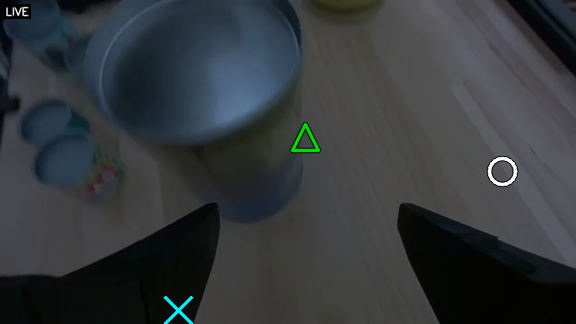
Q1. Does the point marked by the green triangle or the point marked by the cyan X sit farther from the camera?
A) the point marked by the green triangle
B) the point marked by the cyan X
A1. A)

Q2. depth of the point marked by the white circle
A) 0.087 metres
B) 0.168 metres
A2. B)

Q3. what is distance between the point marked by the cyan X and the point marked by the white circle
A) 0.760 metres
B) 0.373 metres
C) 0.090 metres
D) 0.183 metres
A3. D)

